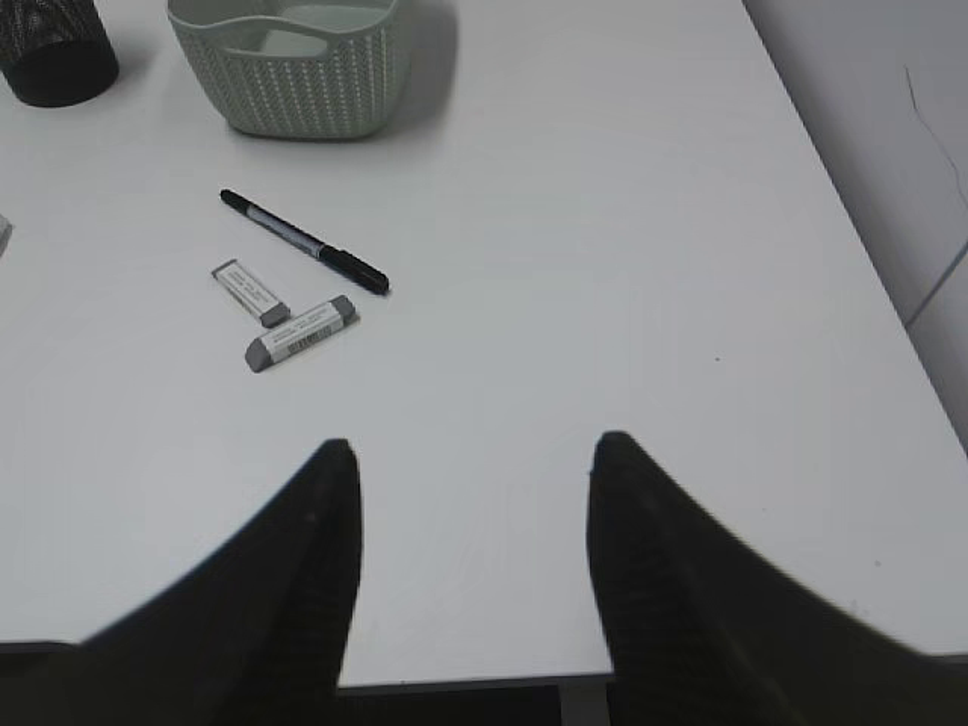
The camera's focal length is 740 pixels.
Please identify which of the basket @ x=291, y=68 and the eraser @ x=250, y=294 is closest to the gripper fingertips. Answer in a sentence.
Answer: Measured against the basket @ x=291, y=68 and the eraser @ x=250, y=294, the gripper tips sit closer to the eraser.
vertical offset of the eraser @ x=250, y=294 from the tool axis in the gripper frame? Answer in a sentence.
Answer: The up/down move of the end effector in its own frame that lines it up with the eraser @ x=250, y=294 is 8.2 cm down.
